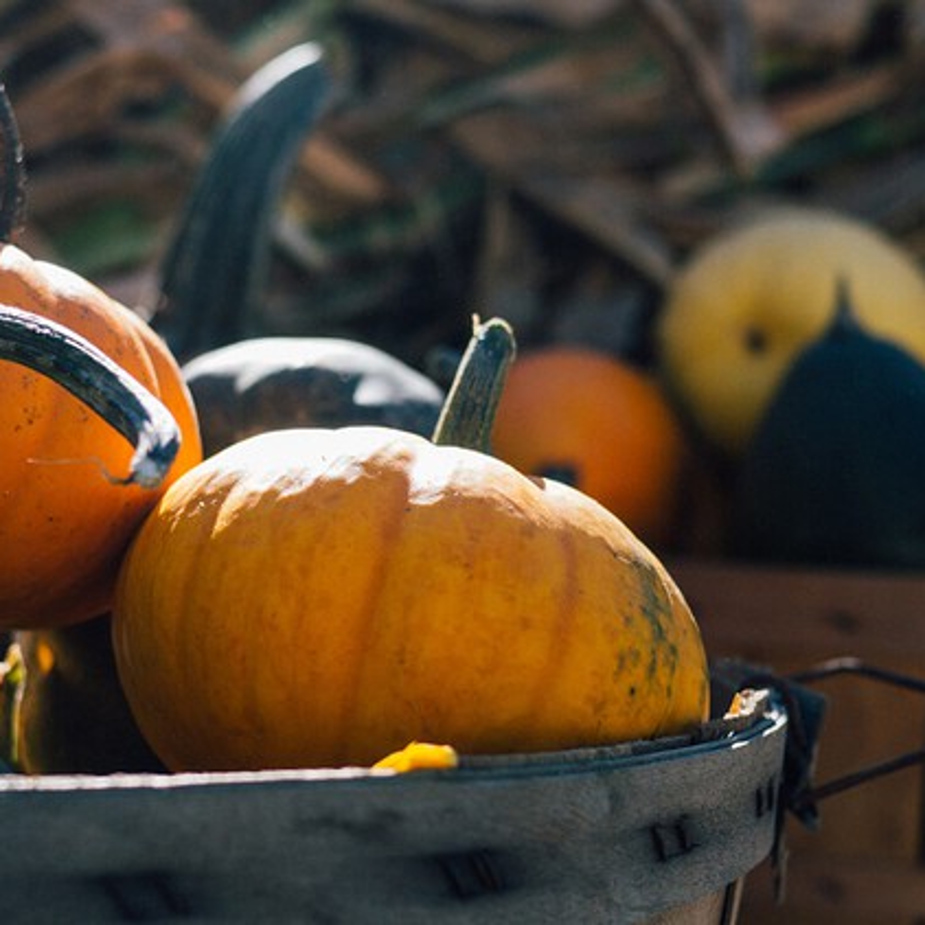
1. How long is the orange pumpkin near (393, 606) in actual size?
Around 16.0 cm
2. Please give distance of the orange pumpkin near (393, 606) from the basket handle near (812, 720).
Around 17.2 cm
